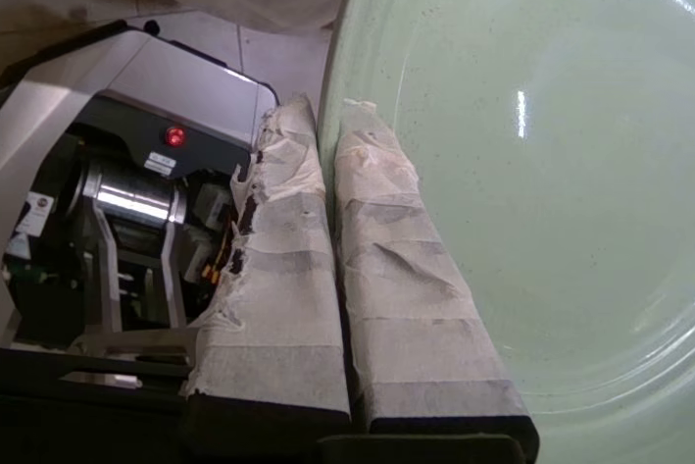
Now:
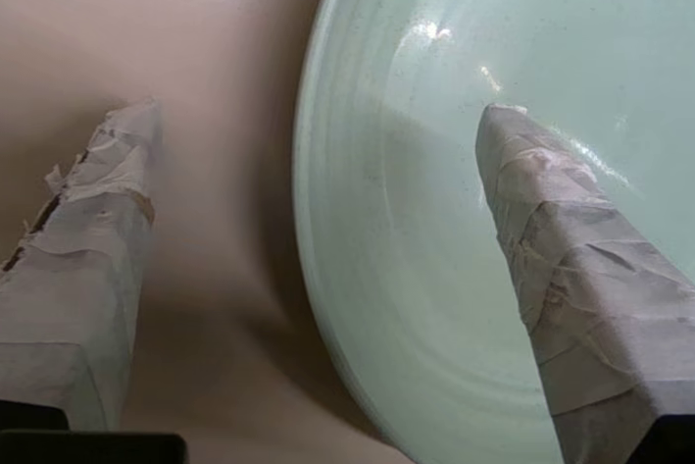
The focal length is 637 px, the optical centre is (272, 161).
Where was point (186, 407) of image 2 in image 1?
out of view
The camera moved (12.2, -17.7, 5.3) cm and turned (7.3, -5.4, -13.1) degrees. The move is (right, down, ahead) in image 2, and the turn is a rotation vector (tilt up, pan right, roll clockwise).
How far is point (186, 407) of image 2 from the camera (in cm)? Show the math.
Same point in image 1: out of view, so can't triangulate
Depth ≈ 15.3 cm
